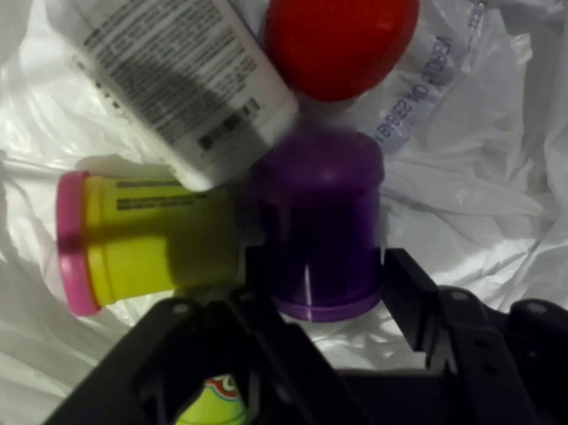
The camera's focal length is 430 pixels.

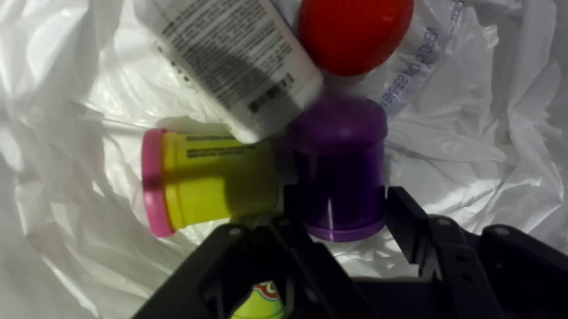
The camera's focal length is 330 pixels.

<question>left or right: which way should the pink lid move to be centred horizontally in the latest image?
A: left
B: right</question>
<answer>B</answer>
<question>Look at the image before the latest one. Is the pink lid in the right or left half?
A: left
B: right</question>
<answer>A</answer>
